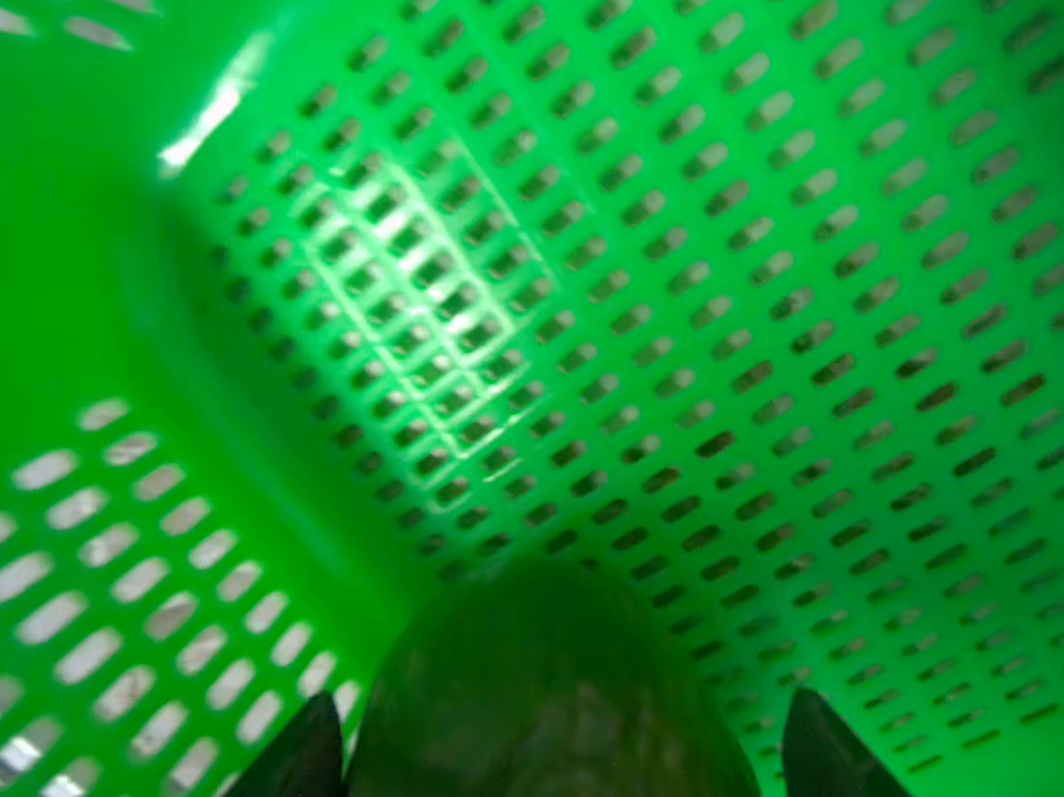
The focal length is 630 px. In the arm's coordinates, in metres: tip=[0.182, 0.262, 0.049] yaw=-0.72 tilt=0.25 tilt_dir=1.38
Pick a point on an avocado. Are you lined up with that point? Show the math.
Avocado: pixel (553, 793)
Going straight down, the gripper lands at: (568, 727)
Error right in the picture: about 0.000 m
Error up in the picture: about 0.005 m (as if seen from straight overhead; perspective puts the point's pixel below the landing spot)
Picture right, in the arm's axes = (cos(yaw), sin(yaw)) = (cos(-0.72), sin(-0.72)) = (0.752, -0.659)
Picture up, in the arm's axes = (-sin(yaw), cos(yaw)) = (0.659, 0.752)
Move = error right * picture right + error up * picture up = 0.000 * (0.752, -0.659) + 0.005 * (0.659, 0.752) = (0.003, 0.004) m
Goal = tip + move = (0.182, 0.262) + (0.003, 0.004) = (0.185, 0.266) m
Distance to move = sqrt(0.003^2 + 0.004^2) = 0.005 m
Lined up (within 0.02 m)? 0.005 < 0.02, so yes
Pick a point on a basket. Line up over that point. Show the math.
Basket: pixel (848, 295)
Going straight down, the gripper lands at: (568, 727)
Error right in the picture: about 0.046 m
Error up in the picture: about 0.056 m
Picture right, in the arm's axes = (cos(yaw), sin(yaw)) = (cos(-0.72), sin(-0.72)) = (0.752, -0.659)
Picture up, in the arm's axes = (-sin(yaw), cos(yaw)) = (0.659, 0.752)
Move = error right * picture right + error up * picture up = 0.046 * (0.752, -0.659) + 0.056 * (0.659, 0.752) = (0.071, 0.012) m
Goal = tip + move = (0.182, 0.262) + (0.071, 0.012) = (0.253, 0.274) m
Distance to move = sqrt(0.071^2 + 0.012^2) = 0.072 m
Lined up already (within 0.02 m)? 0.072 >= 0.02, so no
